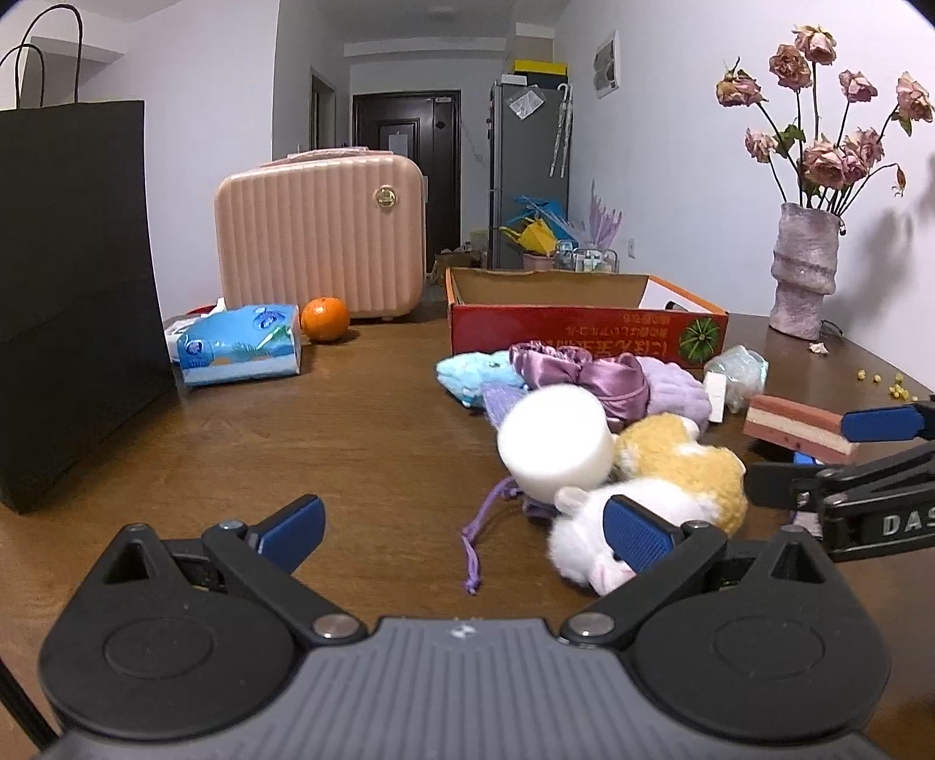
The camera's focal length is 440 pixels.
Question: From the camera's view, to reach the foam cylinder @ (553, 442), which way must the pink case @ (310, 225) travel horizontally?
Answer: right

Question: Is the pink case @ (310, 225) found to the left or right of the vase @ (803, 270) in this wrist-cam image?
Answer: left

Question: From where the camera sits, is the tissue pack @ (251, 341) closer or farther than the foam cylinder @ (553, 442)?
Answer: farther

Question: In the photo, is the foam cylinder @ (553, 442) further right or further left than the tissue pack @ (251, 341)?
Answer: right

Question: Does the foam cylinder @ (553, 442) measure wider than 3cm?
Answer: yes

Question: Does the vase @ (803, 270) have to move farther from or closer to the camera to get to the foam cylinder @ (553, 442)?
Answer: closer

